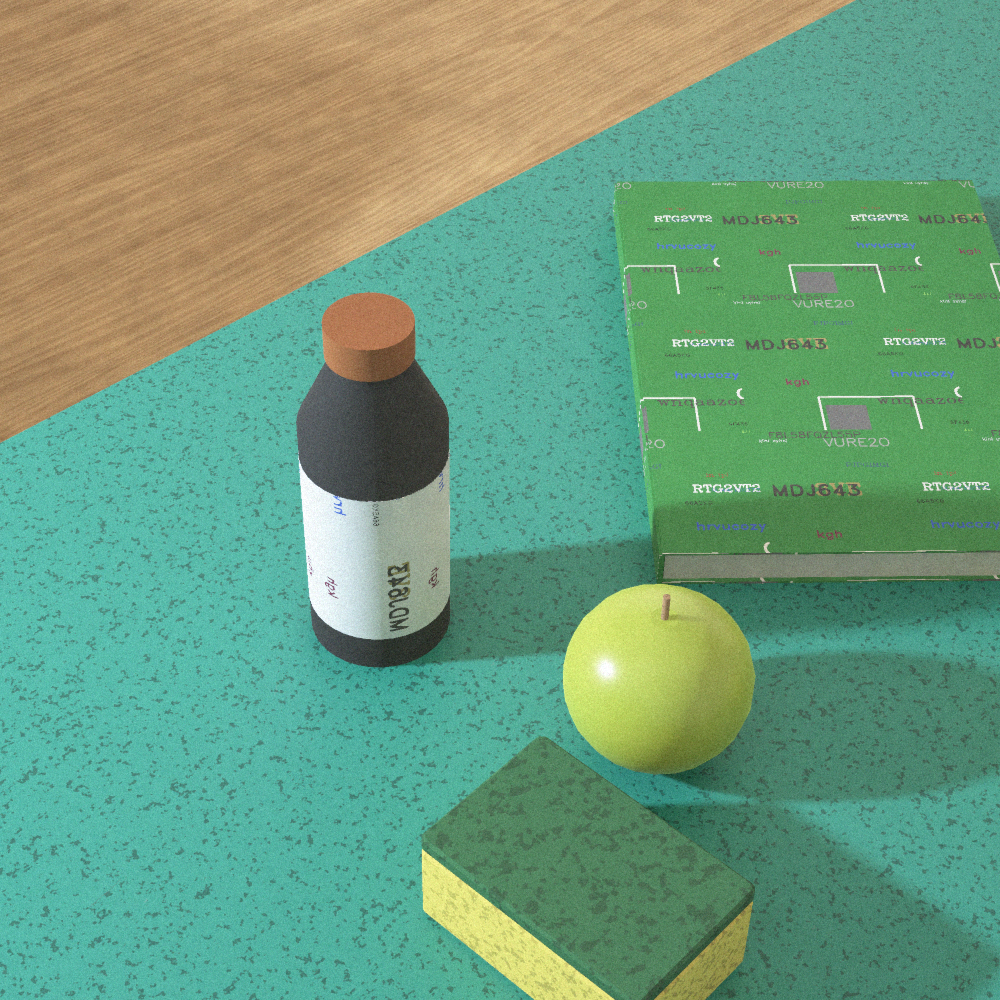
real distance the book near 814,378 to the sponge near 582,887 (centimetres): 28.9
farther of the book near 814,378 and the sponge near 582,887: book
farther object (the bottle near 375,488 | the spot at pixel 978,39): spot at pixel 978,39
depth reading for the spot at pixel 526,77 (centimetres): 231.4
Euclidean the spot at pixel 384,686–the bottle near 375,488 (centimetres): 8.9
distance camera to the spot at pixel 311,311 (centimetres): 85.9
